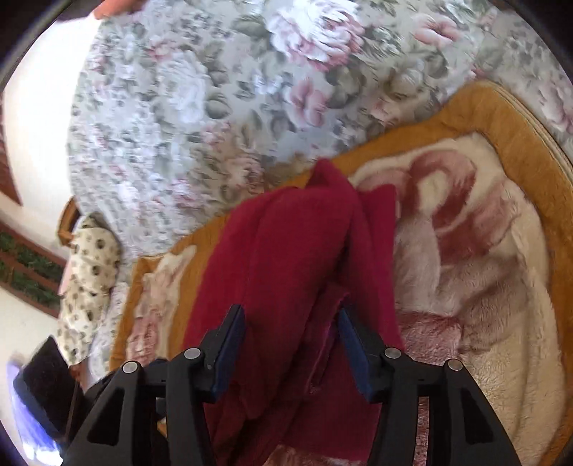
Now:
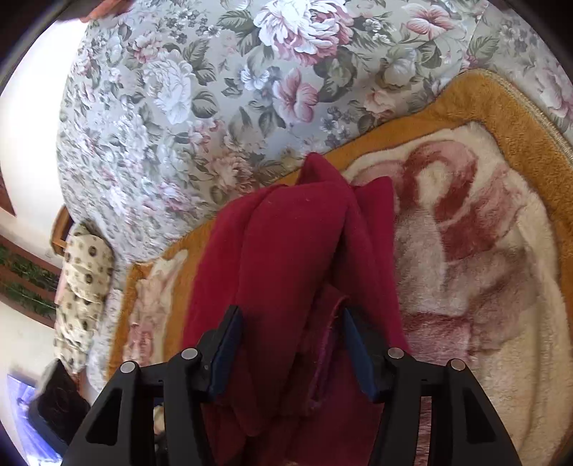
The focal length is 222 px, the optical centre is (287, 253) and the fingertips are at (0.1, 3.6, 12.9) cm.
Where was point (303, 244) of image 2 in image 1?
[310, 246]
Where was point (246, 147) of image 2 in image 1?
[257, 148]
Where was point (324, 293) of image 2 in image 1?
[327, 290]
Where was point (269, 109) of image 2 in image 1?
[280, 114]
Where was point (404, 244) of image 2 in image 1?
[403, 247]
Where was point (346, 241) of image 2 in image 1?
[349, 244]
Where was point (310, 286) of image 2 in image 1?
[314, 284]
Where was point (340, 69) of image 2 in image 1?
[350, 76]
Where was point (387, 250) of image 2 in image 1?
[387, 254]
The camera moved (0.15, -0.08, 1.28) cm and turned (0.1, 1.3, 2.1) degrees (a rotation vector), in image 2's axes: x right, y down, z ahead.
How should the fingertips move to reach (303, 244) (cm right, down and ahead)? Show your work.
In image 1: (310, 246)
Lens distortion: small
With the camera's turn undone = (310, 246) rotated by (-0.1, -1.3, -2.1) degrees = (305, 246)
Disparity in x = 305 - 303 = 2 px, too small to triangulate
Estimated depth ≈ 11.7 cm
Right of the camera = (x - centre x) × depth / focal length = (303 - 287) × 11.7 / 222 = 0.8 cm
Down from the camera = (y - centre y) × depth / focal length = (244 - 253) × 11.7 / 222 = -0.5 cm
Offset = (right, down, depth) - fingertips = (0.8, -0.5, 11.7) - (0.1, 3.6, 12.9) = (0.7, -4.1, -1.2) cm
Would the fingertips close on that exact spot? no
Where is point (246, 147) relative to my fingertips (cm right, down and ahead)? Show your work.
In image 1: (257, 148)
Lens distortion: small
With the camera's turn undone = (257, 148) rotated by (-0.1, -1.3, -2.1) degrees = (248, 149)
Disparity in x = 248 - 246 = 2 px, too small to triangulate
Estimated depth ≈ 28.4 cm
Right of the camera ≈ -5.9 cm
Down from the camera ≈ -15.1 cm
Offset = (right, down, depth) - fingertips = (-5.9, -15.1, 28.4) - (0.1, 3.6, 12.9) = (-6.0, -18.7, 15.5) cm
Would the fingertips close on that exact spot? no
